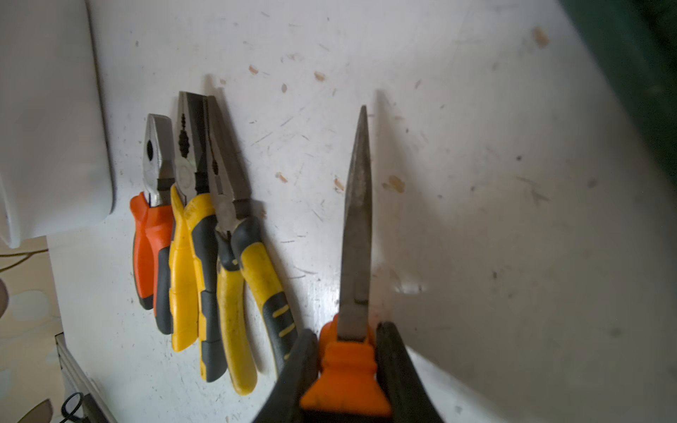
What's the distance from my viewpoint to the point at (189, 220)? Answer in a sentence.
The z-distance from the camera to the point at (189, 220) is 139 mm.

Please compute the straight-line distance between the point at (210, 107) and the point at (189, 220). Answer in a sentence.
Measured in 3D, the distance from the point at (210, 107) to the point at (189, 220) is 61 mm.

Quick one: depth of the point at (107, 189)? Answer in a sentence.
Looking through the camera, the point at (107, 189) is about 232 mm away.

Check: the point at (182, 157) nearer than 200 mm to camera? True or false?
True.

Of the point at (167, 344) and the point at (210, 107), which is a longer way from the camera? Answer in a sentence.
As for the point at (167, 344) and the point at (210, 107), the farther away is the point at (167, 344).

What's the depth of the point at (286, 226) in this frame? Answer in a sentence.
As far as I can tell, the point at (286, 226) is 121 mm from the camera.

